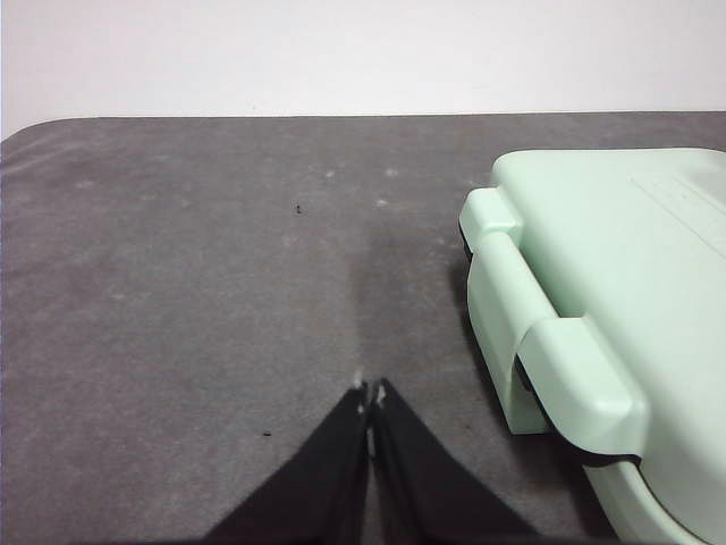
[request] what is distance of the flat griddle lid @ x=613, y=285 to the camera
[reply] 211 mm
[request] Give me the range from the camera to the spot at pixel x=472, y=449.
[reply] 248 mm
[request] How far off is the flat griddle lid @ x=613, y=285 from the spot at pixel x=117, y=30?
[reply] 625 mm
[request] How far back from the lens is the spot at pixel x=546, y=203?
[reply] 275 mm
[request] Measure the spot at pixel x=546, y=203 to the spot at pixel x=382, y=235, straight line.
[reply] 166 mm
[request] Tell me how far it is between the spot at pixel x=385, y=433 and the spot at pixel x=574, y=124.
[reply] 664 mm
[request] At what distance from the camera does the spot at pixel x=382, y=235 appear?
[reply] 419 mm
